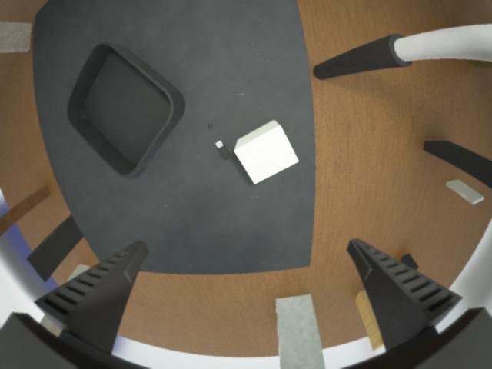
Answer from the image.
What is the remaining forward travel for the fingers to reach the plug? Use a full sentence.
The approach depth from the fingertips to the plug is about 34 centimeters.
fingers to the box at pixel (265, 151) how far
Use a full sentence.
The Euclidean distance from the gripper fingertips to the box is 26 centimeters.
Need to align with the spot at pixel (246, 53): what's my horizontal and vertical correction? Use a full sentence.
The horizontal and vertical correction to target the spot at pixel (246, 53) is 0 centimeters left and 19 centimeters up.
To point the jaws dead-on at the spot at pixel (285, 122), how much should they move horizontally and vertically in the gripper frame? Use a full sentence.
Depth aside, aligning with the spot at pixel (285, 122) needs a move of 8 centimeters right and 4 centimeters up.
Tell me how much farther the gripper must advance to line up with the spot at pixel (285, 122). Use a full sentence.
Looking down the gripper's axis, the fingertips are behind the spot at pixel (285, 122) by 35 centimeters.
How much lateral travel brings the tool tip in line with the plug? Use a full sentence.
The left/right displacement of the plug relative to the tool tip is 5 centimeters left.
